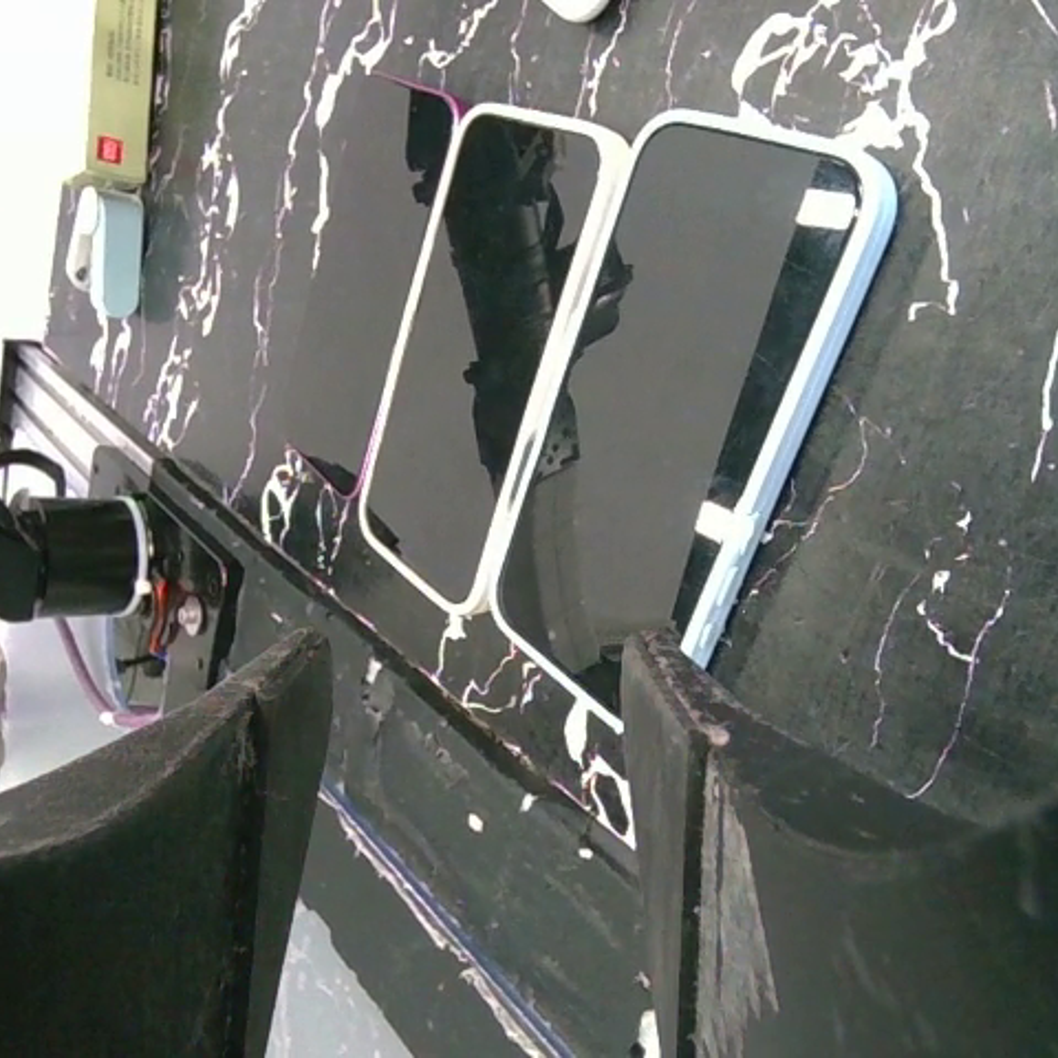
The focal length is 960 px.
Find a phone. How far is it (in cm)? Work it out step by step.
Location: (530, 170)
Edge pixels: (418, 587), (553, 115)
Apparent span = √((553 - 418)² + (587 - 115)²) = 491 px
Physical span ≈ 15.2 cm
Distance = focal length × physical span / apparent span = 960 × 15.2 / 491 = 29.7 cm
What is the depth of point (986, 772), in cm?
19.3
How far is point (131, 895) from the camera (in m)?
0.070
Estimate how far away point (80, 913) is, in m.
0.062
